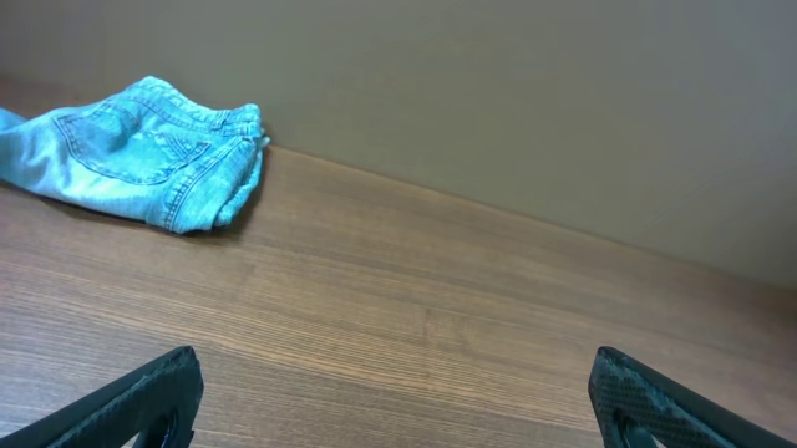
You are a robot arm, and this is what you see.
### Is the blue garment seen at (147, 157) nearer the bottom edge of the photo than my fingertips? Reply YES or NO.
NO

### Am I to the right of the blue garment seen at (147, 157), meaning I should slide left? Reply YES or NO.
YES

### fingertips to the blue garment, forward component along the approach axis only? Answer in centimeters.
about 33.9 cm

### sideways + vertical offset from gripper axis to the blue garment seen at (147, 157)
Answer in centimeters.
26.5 cm left / 4.9 cm down

